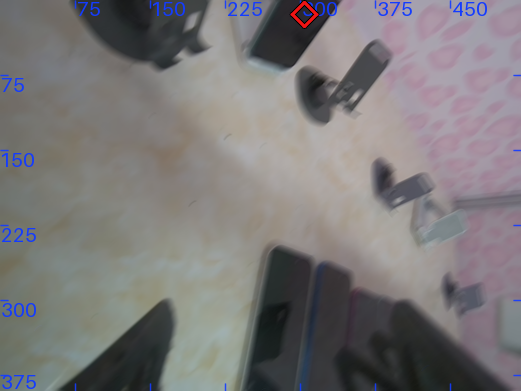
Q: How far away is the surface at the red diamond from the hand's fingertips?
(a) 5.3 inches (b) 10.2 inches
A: b
